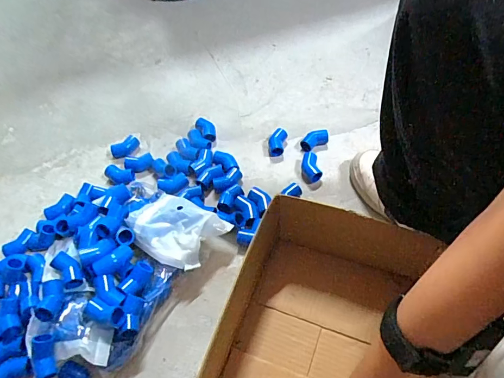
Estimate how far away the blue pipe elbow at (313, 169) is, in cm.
68.3
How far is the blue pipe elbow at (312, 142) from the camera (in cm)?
72.7
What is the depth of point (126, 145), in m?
0.73
